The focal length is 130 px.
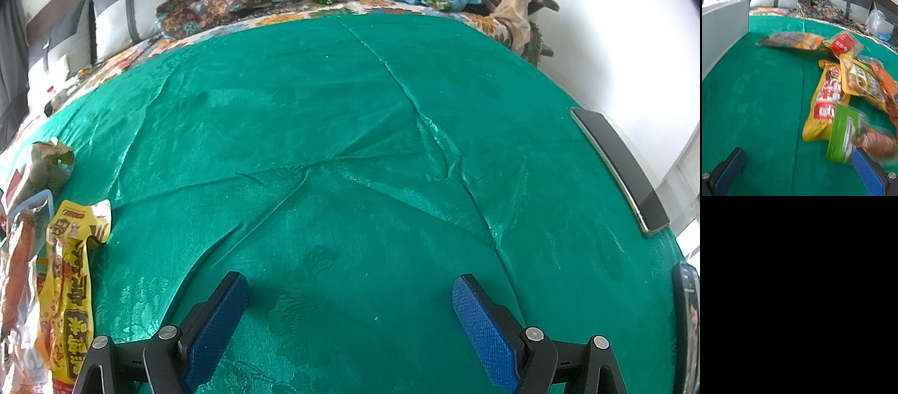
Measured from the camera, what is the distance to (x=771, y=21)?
39.2cm

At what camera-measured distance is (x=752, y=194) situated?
86 mm

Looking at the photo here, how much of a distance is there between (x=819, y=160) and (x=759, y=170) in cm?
6.4

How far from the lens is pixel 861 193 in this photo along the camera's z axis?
99 mm

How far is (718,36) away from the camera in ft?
0.541

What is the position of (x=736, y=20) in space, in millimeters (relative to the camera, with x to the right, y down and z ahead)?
(-134, -173, 209)

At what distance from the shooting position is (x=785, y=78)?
0.640 feet

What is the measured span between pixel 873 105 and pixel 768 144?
0.595 ft

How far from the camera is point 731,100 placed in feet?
0.494

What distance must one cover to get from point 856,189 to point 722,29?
1.018 ft

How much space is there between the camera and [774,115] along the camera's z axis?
0.487 ft

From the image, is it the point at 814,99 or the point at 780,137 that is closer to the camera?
the point at 780,137

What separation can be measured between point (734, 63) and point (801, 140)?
0.586ft

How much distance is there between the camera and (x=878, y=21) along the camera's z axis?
0.921m

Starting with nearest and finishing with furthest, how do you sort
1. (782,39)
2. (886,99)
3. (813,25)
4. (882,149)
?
(882,149) → (886,99) → (782,39) → (813,25)

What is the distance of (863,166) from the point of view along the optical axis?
0.080 m

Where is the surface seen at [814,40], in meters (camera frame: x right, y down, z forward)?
(0.030, -0.121, 0.242)

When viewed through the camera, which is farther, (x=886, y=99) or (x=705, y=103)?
(x=886, y=99)

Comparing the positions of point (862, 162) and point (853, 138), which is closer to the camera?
point (862, 162)

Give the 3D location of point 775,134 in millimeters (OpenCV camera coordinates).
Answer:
(-27, 40, 132)

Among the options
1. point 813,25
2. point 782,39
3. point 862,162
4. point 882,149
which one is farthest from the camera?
point 813,25

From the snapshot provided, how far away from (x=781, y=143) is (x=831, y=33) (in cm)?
41.8

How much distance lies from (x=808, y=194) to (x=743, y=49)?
0.276m
